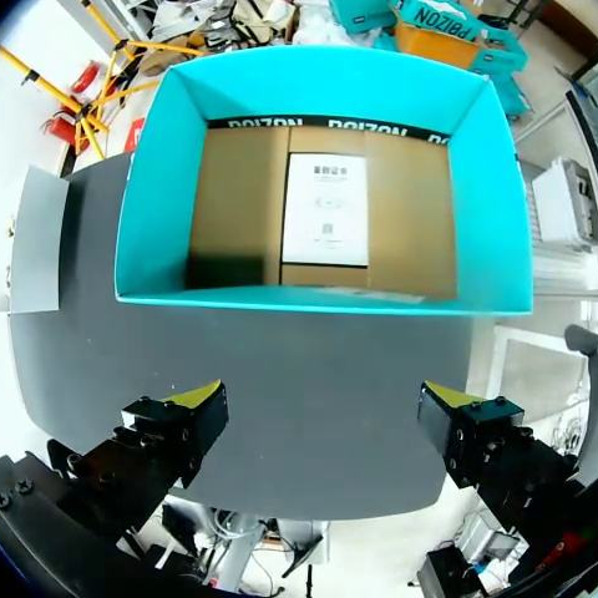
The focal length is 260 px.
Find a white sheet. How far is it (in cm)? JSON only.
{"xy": [327, 209], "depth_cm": 34.6}
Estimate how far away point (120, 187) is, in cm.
34.0
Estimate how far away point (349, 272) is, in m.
0.347
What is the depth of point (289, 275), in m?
0.345
